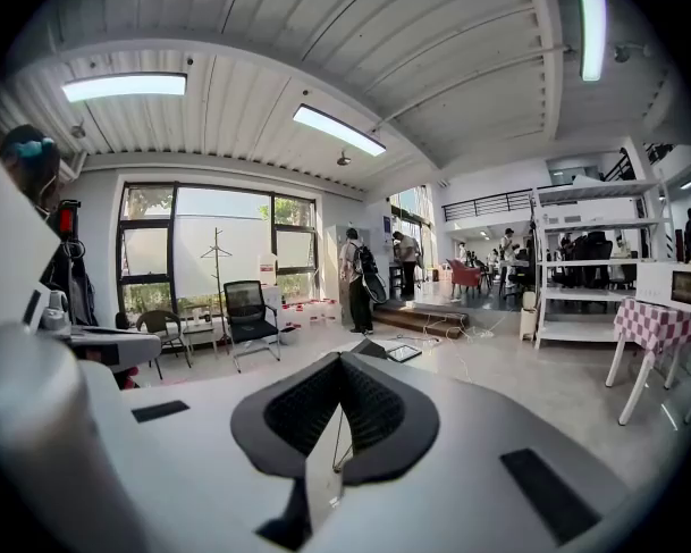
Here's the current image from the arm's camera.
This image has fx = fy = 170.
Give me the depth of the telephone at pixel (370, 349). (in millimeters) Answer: 634
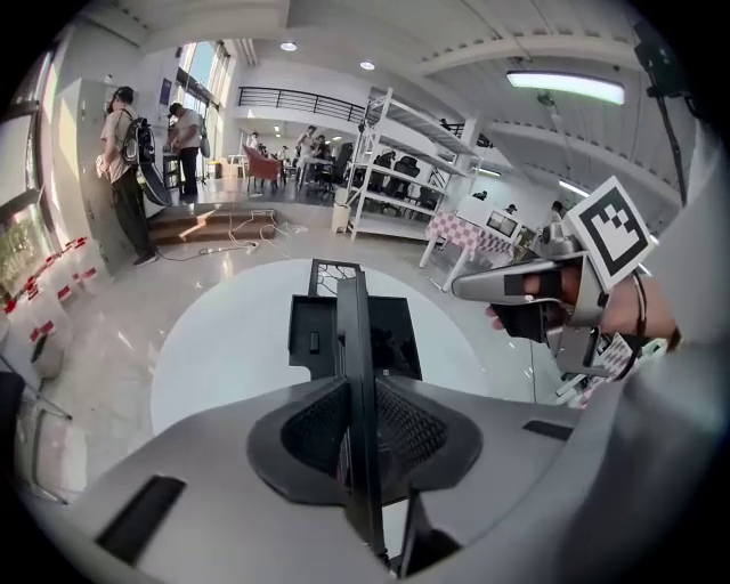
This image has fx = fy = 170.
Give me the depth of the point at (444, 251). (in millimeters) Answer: 3176
